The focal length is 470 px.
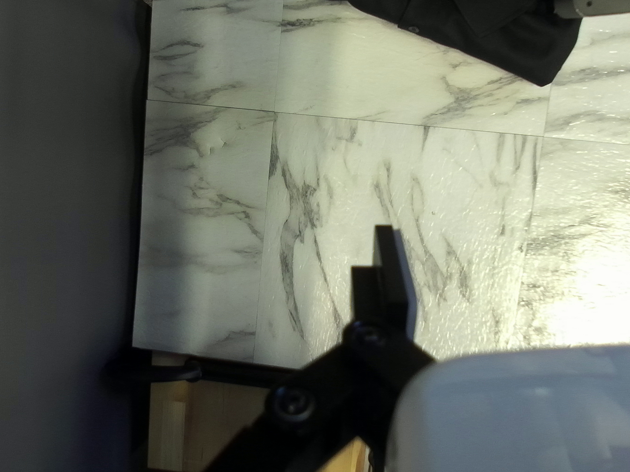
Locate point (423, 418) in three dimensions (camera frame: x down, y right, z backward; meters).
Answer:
(0.027, 0.016, -0.068)

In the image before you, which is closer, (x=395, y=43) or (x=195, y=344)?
(x=395, y=43)

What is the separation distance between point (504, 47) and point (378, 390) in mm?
496

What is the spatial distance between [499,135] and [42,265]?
49.7cm

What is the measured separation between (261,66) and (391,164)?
0.190 metres

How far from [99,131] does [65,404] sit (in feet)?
0.987

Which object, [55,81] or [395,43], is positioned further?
[395,43]

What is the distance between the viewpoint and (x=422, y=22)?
50.8 centimetres

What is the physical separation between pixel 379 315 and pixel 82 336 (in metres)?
0.521

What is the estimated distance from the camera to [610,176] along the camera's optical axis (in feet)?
1.696

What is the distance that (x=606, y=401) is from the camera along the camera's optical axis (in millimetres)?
66

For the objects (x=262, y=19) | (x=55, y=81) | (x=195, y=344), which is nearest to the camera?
(x=55, y=81)

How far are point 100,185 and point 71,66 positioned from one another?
12.6 centimetres

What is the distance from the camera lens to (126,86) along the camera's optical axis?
0.562 metres

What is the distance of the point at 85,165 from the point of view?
1.670 ft

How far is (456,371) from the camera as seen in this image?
0.239 ft

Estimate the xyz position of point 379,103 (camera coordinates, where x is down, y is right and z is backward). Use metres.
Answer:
(-0.152, 0.074, -0.544)

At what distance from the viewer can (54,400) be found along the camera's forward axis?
1.670ft

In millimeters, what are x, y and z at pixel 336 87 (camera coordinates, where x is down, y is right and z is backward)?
(-171, 25, -549)

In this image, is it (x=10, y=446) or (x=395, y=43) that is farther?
(x=395, y=43)

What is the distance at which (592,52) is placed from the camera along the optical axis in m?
0.508

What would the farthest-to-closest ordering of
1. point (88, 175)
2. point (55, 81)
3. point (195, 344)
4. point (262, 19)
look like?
point (195, 344) > point (262, 19) > point (88, 175) > point (55, 81)

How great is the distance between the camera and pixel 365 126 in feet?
1.801
